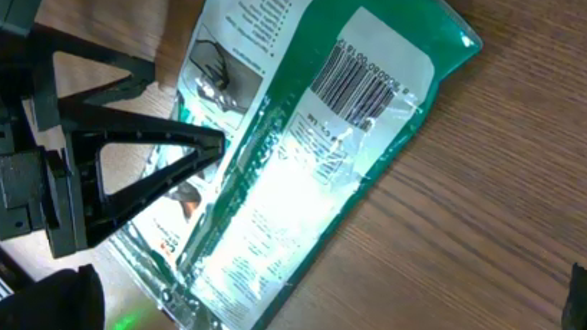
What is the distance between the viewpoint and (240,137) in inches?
10.60

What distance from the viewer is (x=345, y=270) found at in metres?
0.27

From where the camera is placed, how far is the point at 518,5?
6.93 inches

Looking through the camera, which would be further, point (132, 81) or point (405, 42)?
point (132, 81)

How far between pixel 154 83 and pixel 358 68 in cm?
17.0

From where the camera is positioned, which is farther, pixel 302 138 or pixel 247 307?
pixel 247 307

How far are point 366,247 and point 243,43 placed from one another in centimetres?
12.9

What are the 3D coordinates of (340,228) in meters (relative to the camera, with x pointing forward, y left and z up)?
(0.265, -0.027, -0.036)

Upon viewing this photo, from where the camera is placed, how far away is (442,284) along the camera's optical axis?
9.35 inches

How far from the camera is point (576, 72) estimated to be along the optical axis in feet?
0.56

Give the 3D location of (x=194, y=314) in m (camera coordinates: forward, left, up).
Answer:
(0.363, 0.074, -0.112)

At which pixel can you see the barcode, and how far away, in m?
[360, 88], 0.211 m

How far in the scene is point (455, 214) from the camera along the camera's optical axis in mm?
221

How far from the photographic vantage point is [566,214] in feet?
0.63

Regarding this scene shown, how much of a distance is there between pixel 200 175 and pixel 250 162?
0.143 feet

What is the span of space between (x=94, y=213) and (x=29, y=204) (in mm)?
27

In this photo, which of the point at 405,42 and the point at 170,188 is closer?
the point at 405,42

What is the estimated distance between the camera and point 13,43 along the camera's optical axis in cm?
24.2
